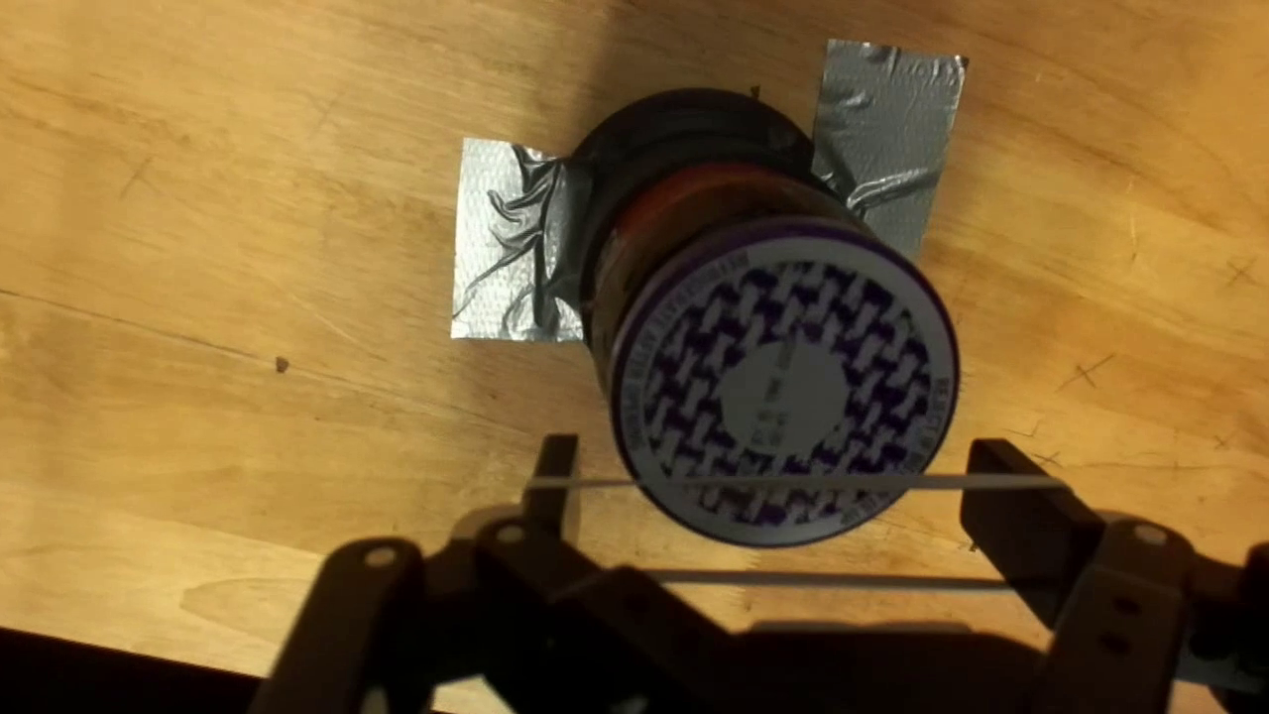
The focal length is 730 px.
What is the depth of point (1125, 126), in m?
0.25
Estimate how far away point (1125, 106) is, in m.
0.25
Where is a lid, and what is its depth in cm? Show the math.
Pixel: (786, 363)
Edge pixels: (613, 425), (953, 336)
Span in pixels = sqrt((953 - 613)^2 + (425 - 336)^2) = 351 px
Physical span: about 6.7 cm
Distance from the camera = focal length * physical span / span in pixels = 730 * 6.7 / 351 = 13.9 cm
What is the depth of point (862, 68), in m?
0.24
